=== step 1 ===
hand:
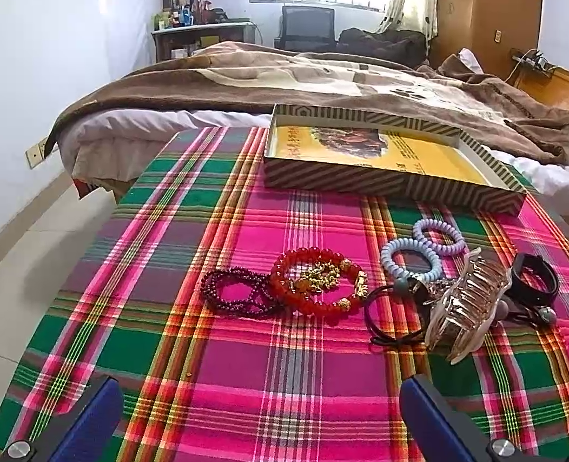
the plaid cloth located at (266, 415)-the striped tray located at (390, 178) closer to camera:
the plaid cloth
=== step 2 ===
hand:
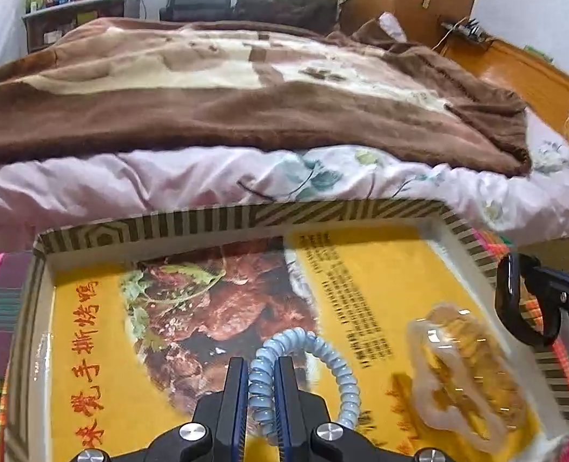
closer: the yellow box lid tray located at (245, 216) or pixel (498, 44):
the yellow box lid tray located at (245, 216)
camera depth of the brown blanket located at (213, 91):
602 mm
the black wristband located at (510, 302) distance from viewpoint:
160 mm
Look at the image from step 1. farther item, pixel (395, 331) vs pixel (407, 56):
pixel (407, 56)
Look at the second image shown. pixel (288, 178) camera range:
425 mm
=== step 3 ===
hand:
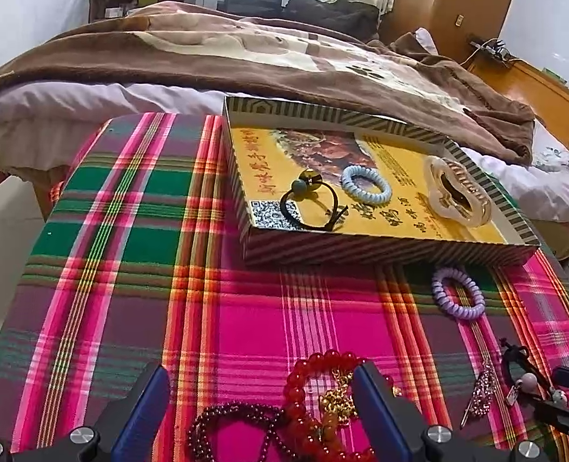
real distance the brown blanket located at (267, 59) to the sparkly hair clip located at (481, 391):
896 mm
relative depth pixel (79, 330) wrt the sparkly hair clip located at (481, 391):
-25 mm
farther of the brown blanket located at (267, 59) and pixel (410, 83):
pixel (410, 83)
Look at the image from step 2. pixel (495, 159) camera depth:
691 mm
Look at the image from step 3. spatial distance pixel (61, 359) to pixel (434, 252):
268 mm
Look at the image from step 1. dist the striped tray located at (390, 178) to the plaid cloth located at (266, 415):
265 mm
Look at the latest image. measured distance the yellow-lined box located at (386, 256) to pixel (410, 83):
1236 mm
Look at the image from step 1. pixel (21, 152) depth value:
1087 mm
